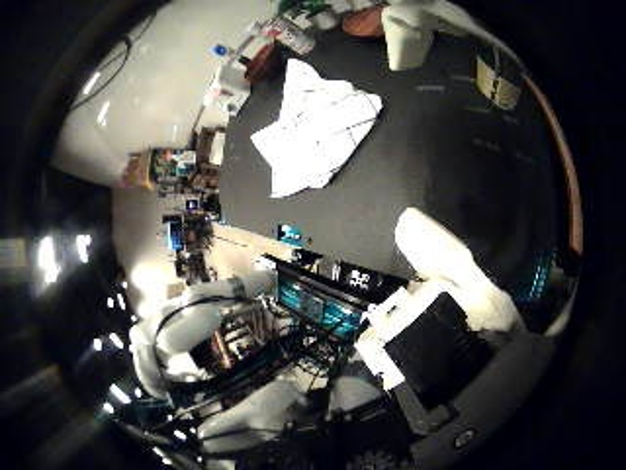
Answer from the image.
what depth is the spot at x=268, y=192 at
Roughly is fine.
41 centimetres
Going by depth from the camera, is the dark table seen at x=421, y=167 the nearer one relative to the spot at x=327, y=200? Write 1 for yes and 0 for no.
1
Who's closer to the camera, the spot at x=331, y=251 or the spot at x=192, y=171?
the spot at x=331, y=251
